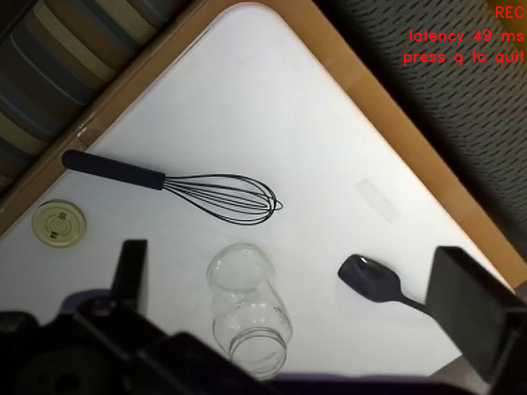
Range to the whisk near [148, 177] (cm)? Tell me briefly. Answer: The camera is 61.7 cm from the whisk near [148, 177].
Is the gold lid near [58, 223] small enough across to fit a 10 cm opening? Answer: Yes.
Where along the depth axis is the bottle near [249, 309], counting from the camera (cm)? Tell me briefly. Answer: Around 56.4 cm.
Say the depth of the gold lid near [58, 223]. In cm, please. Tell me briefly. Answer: Estimated at 66.0 cm.
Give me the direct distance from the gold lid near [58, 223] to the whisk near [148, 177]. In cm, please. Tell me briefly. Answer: 13.8 cm or so.
